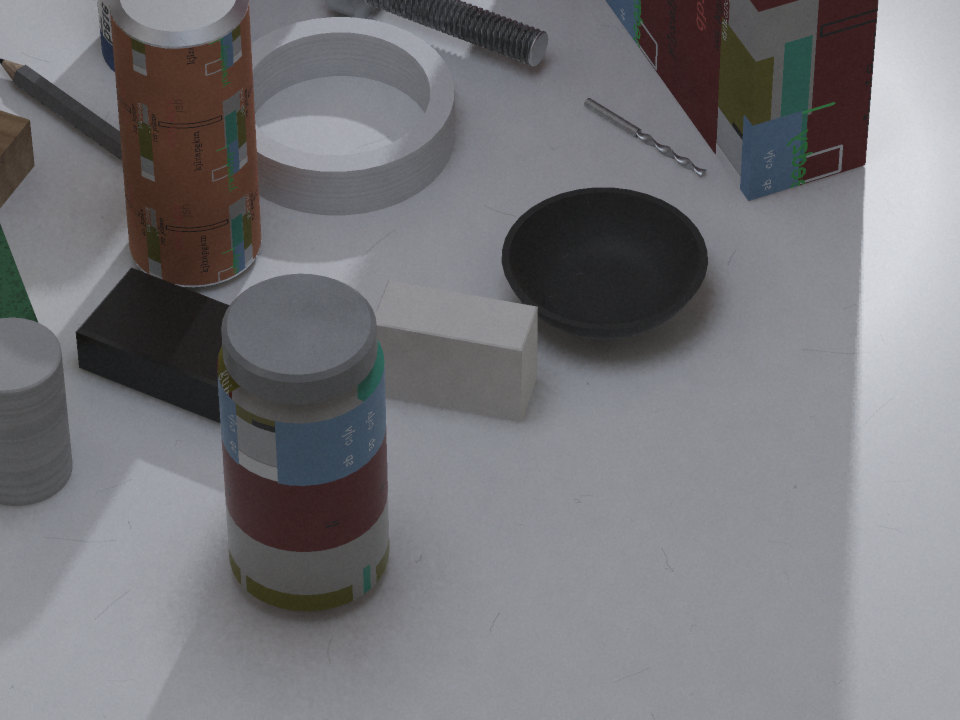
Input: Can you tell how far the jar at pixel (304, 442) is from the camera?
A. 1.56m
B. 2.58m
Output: A.
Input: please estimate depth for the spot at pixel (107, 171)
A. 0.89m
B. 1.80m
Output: B.
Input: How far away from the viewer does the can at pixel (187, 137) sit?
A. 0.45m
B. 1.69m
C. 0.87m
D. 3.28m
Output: B.
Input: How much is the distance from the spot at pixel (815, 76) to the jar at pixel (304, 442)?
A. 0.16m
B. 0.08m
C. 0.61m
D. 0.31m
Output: D.
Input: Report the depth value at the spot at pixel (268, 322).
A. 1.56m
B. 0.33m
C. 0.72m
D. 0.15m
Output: A.
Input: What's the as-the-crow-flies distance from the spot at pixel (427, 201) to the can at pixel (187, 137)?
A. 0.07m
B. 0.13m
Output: B.
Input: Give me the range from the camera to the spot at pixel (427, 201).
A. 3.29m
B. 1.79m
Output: B.
